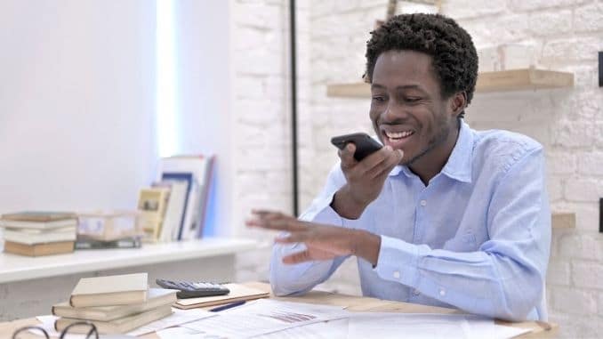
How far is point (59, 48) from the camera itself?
261cm

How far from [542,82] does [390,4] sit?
1.82ft

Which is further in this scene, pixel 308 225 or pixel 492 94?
pixel 492 94

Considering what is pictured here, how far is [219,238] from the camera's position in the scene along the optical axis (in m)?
2.79

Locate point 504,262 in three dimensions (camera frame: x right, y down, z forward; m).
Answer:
(0.36, 0.17, 1.41)

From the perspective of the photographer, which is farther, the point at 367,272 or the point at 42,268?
the point at 42,268

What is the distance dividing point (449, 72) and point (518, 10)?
848 millimetres

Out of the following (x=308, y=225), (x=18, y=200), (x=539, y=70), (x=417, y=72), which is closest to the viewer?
(x=308, y=225)

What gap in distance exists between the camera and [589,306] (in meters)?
2.23

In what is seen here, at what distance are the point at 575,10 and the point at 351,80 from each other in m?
0.84

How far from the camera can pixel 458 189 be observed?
5.38ft

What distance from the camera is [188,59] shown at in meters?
2.89

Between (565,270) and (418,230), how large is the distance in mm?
801

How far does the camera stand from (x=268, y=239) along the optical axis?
116 inches

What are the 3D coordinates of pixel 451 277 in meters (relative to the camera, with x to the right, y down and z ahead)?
(0.26, 0.19, 1.40)

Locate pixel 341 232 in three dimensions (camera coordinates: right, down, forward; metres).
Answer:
(0.07, 0.11, 1.36)

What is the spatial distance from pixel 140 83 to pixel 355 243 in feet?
5.43

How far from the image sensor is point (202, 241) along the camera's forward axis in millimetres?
2703

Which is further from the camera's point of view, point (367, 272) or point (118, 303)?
point (367, 272)

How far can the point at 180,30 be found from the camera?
2.92 m

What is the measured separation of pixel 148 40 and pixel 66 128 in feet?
1.49

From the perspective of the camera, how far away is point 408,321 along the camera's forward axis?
1.38m

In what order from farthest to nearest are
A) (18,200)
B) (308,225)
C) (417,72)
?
(18,200), (417,72), (308,225)
